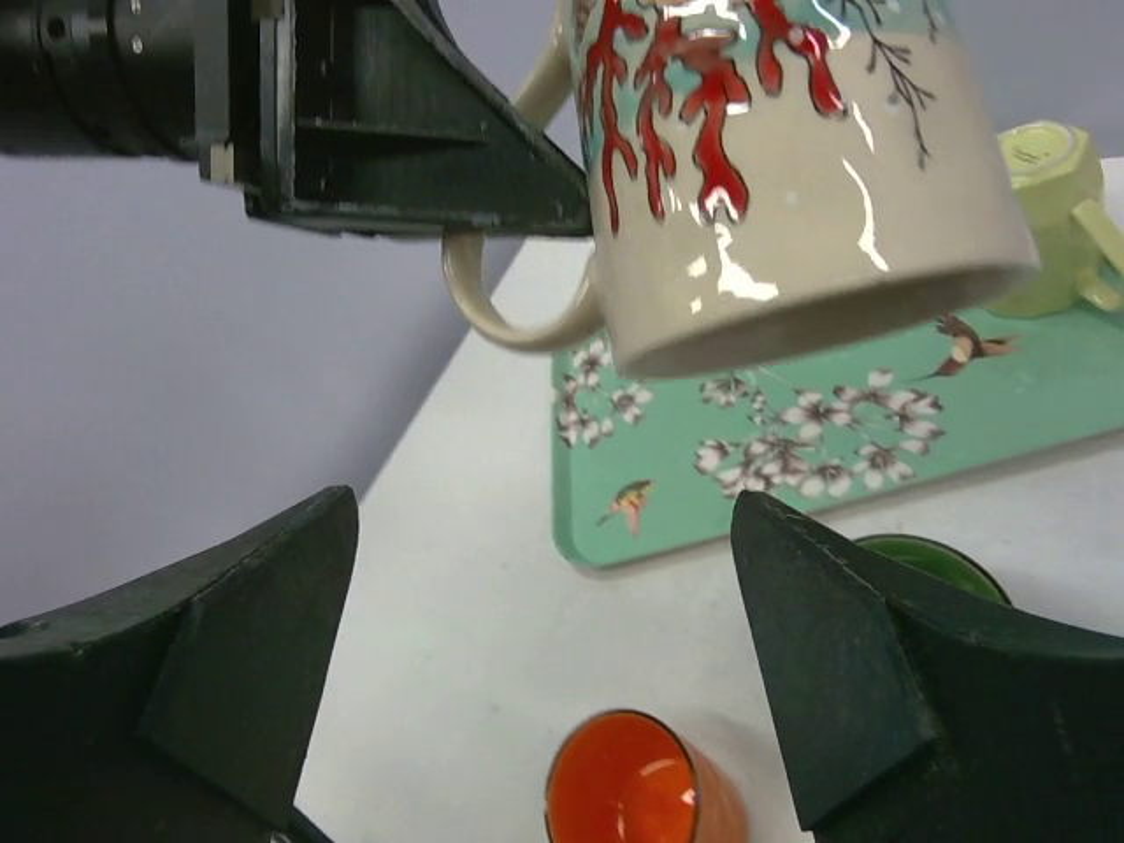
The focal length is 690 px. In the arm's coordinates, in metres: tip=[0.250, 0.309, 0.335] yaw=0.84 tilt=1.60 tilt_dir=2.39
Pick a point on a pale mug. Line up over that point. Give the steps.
Pale mug: pixel (801, 194)
Where the gripper would land: (868, 818)
Gap right in the picture ~ 0.070 m (as if seen from straight overhead; perspective puts the point's pixel left of the landing spot)
Gap up in the picture ~ 0.029 m
Picture right, in the arm's axes = (cos(yaw), sin(yaw)) = (cos(0.84), sin(0.84)) = (0.667, 0.745)
Picture up, in the arm's axes = (-sin(yaw), cos(yaw)) = (-0.745, 0.667)
Move = gap right * picture right + gap up * picture up = 0.070 * (0.667, 0.745) + 0.029 * (-0.745, 0.667) = (0.025, 0.071) m
Goal = tip + move = (0.250, 0.309) + (0.025, 0.071) = (0.275, 0.380) m
Length of the move = sqrt(0.025**2 + 0.071**2) = 0.075 m
Lined up to begin with (within 0.02 m)? 0.075 >= 0.02, so no
